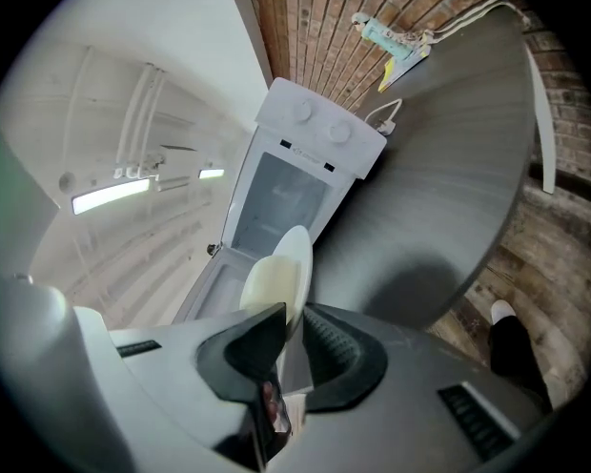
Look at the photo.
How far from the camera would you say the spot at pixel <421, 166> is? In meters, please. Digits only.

0.151

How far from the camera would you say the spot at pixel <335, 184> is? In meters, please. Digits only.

0.304

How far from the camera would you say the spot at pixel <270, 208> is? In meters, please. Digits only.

0.348

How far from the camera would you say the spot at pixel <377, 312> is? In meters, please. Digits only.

0.145

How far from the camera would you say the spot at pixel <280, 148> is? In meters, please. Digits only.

0.270

